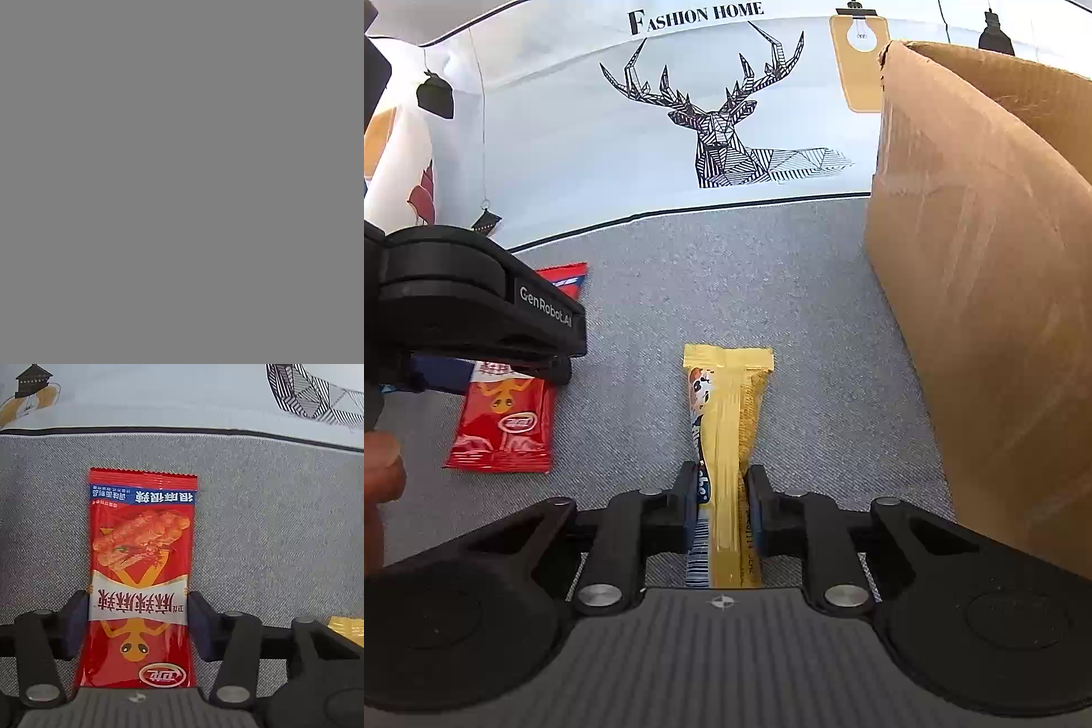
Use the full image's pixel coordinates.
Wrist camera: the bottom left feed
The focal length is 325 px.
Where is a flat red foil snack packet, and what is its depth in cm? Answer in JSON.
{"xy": [140, 578], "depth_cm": 15.3}
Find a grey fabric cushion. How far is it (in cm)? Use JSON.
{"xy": [278, 535], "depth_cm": 18.9}
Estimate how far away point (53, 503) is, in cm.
20.0
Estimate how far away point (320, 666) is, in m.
0.064
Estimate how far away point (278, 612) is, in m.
0.168
